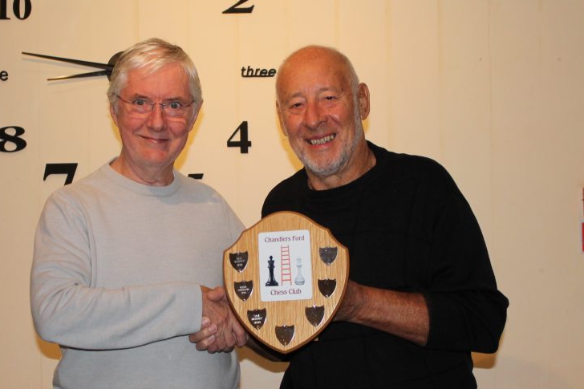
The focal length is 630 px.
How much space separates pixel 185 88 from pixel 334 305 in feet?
2.30

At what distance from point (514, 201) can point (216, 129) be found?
128 centimetres

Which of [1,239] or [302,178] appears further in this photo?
[1,239]

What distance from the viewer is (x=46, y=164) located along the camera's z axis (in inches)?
104

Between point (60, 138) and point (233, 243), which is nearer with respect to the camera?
point (233, 243)

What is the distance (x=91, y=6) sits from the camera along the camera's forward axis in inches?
105

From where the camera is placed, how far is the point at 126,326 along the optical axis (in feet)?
4.62

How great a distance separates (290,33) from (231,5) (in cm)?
28

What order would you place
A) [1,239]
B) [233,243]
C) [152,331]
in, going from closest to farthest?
[152,331] → [233,243] → [1,239]

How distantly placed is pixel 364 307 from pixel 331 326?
0.57 feet

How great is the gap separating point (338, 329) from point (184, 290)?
426 mm

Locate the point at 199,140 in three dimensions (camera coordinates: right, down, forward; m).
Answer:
(-0.39, -0.23, 2.67)

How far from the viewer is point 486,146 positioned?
2.69 m

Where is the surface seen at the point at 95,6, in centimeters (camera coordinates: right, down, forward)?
(-83, -80, 266)

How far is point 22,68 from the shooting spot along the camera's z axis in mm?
2651

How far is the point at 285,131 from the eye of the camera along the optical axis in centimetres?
185

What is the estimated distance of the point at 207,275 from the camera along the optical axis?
5.49 ft

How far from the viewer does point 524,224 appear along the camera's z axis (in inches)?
105

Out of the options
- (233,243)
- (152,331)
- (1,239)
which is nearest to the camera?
(152,331)

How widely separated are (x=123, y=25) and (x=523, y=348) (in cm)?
215

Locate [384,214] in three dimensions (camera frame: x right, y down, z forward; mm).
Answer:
(243, 53, 1671)

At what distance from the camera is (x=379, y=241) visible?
1.65 metres

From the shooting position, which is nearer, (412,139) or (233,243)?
(233,243)
